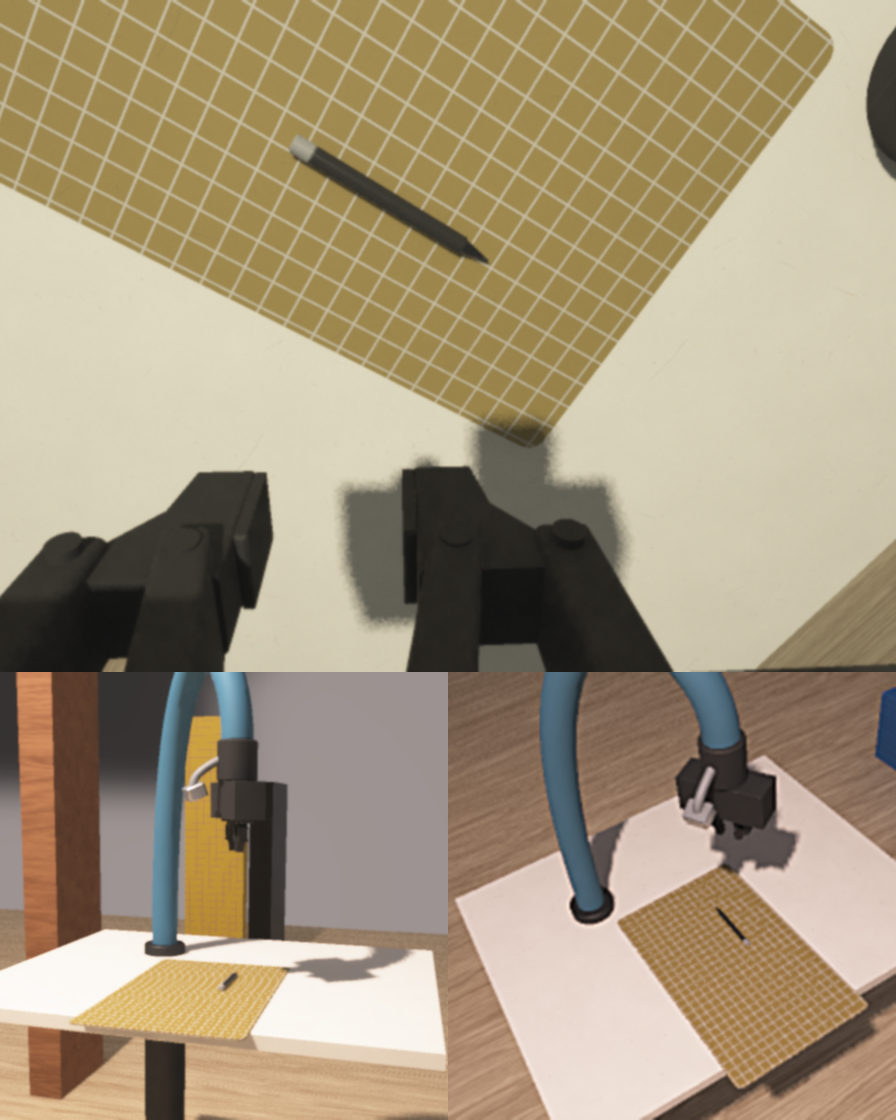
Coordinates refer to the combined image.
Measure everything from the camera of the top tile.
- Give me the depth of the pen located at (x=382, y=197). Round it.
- About 31 cm
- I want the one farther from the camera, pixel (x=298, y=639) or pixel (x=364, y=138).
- Pixel (x=298, y=639)
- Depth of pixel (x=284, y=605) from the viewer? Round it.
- About 42 cm
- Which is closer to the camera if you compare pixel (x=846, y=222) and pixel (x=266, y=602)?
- Pixel (x=846, y=222)
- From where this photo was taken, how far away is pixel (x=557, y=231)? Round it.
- About 33 cm
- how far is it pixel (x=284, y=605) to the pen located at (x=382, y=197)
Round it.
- About 28 cm
